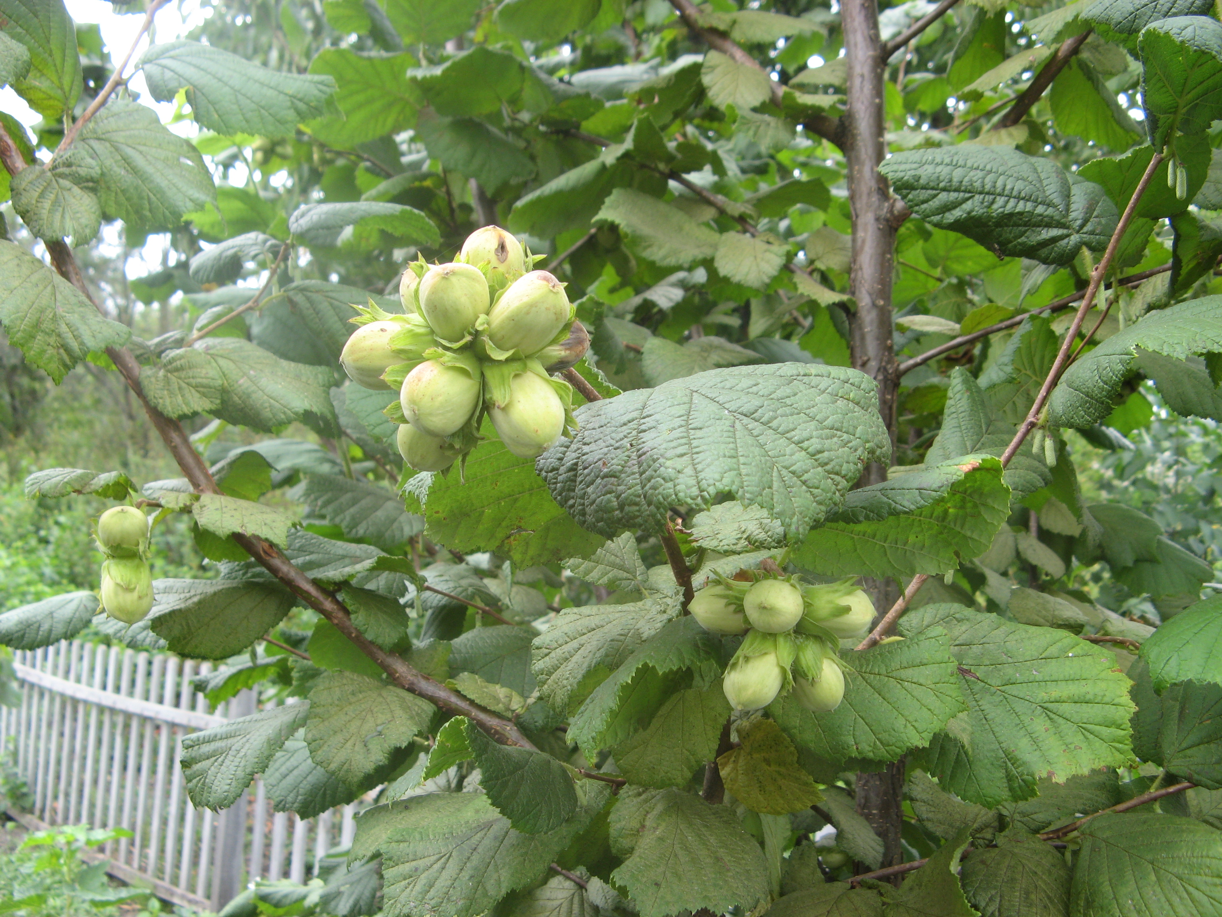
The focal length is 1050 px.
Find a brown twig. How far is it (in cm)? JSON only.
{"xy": [1082, 315], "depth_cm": 32.6}
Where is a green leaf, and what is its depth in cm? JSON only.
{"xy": [721, 446], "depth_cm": 24.3}
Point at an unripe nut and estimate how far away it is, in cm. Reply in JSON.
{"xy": [529, 416], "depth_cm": 24.1}
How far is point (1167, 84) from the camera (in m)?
0.295
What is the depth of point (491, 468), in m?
0.299
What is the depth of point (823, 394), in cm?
25.7
